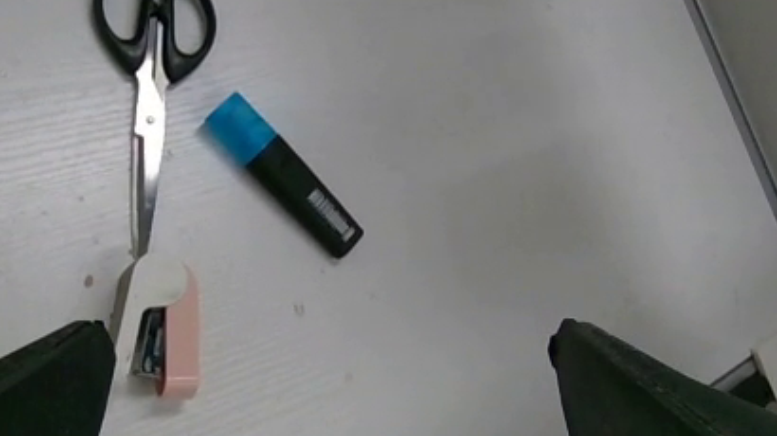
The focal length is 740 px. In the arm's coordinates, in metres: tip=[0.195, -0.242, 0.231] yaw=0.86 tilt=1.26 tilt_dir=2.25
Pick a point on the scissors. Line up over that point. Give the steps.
Scissors: pixel (152, 55)
Going straight down, the gripper lands at: (110, 427)
Gap right in the picture ≈ 0.000 m
Gap up in the picture ≈ 0.187 m
Picture right, in the arm's axes = (cos(yaw), sin(yaw)) = (cos(0.86), sin(0.86)) = (0.652, 0.758)
Picture up, in the arm's axes = (-sin(yaw), cos(yaw)) = (-0.758, 0.652)
Move = gap right · picture right + gap up · picture up = 0.000 · (0.652, 0.758) + 0.187 · (-0.758, 0.652) = (-0.142, 0.122) m
New position = tip + move = (0.195, -0.242) + (-0.142, 0.122) = (0.053, -0.120) m
Distance to move = √((-0.142)² + 0.122²) = 0.187 m
Lined up already (within 0.02 m)? 0.187 ≥ 0.02, so no
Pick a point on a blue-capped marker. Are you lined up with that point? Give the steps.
Blue-capped marker: pixel (235, 126)
Going straight down, the gripper lands at: (110, 427)
Gap right in the picture ≈ 0.045 m
Gap up in the picture ≈ 0.155 m
Picture right, in the arm's axes = (cos(yaw), sin(yaw)) = (cos(0.86), sin(0.86)) = (0.652, 0.758)
Picture up, in the arm's axes = (-sin(yaw), cos(yaw)) = (-0.758, 0.652)
Move = gap right · picture right + gap up · picture up = 0.045 · (0.652, 0.758) + 0.155 · (-0.758, 0.652) = (-0.088, 0.135) m
New position = tip + move = (0.195, -0.242) + (-0.088, 0.135) = (0.107, -0.107) m
Distance to move = √((-0.088)² + 0.135²) = 0.161 m
Lined up (within 0.02 m)? 0.161 ≥ 0.02, so no
